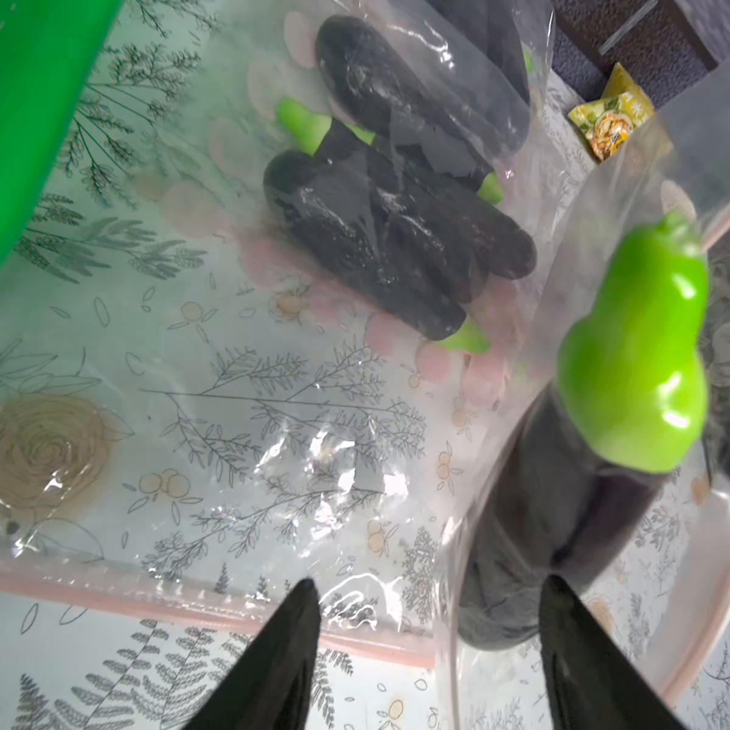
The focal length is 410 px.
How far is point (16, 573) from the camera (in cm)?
14.7
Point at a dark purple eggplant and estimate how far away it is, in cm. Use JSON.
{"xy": [359, 241], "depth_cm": 22.2}
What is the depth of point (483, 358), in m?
0.31
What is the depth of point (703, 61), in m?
0.52
